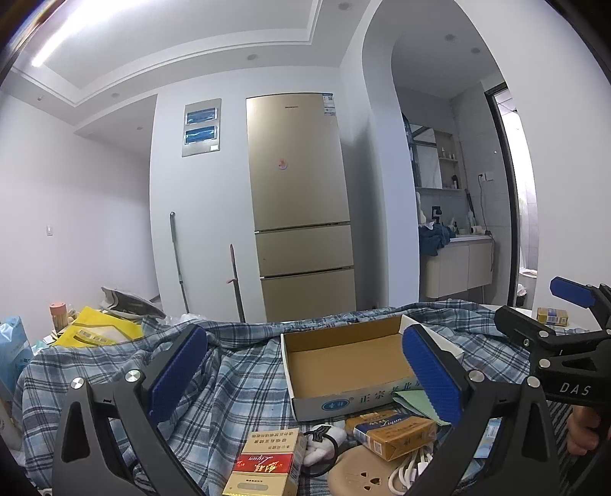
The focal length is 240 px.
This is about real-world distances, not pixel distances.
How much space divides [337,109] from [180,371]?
6.900ft

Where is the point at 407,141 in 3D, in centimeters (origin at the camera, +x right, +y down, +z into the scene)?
(68.4, -77.8, 133.4)

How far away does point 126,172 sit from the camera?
2536 millimetres

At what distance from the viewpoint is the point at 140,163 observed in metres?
2.812

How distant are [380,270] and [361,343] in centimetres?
120.1

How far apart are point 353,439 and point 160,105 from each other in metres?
2.458

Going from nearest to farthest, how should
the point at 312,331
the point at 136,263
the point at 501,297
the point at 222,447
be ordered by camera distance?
the point at 222,447, the point at 312,331, the point at 501,297, the point at 136,263

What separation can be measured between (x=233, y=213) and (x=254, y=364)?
1484 mm

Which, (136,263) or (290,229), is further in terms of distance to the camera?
(136,263)

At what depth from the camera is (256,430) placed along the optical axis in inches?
8.44

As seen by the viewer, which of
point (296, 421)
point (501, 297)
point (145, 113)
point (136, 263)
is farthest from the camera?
point (136, 263)

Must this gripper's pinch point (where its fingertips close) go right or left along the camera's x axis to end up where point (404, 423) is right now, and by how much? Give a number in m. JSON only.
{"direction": "right", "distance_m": 0.090}

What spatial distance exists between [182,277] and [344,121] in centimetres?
184.0

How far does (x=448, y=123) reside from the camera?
5.812 ft

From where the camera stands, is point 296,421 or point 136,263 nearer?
point 296,421

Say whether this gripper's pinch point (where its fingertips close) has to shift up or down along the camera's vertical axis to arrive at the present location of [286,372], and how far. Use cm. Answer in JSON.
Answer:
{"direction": "down", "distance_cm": 11.1}

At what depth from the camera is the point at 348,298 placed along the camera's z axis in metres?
1.325

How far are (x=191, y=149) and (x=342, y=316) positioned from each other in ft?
5.785

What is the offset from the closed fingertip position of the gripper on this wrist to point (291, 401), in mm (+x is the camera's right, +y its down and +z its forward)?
(-14, 120, 87)

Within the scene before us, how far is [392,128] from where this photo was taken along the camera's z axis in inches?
51.83

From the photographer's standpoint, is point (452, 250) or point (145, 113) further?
point (145, 113)

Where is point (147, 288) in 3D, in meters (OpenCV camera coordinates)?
(-2.337, 0.461, 2.890)

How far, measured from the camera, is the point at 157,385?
6.2cm

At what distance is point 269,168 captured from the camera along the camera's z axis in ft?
3.941

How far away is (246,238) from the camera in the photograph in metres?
1.718

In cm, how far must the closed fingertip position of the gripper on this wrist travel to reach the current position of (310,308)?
120.5

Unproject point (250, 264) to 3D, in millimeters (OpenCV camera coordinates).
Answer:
(-411, 51, 1737)
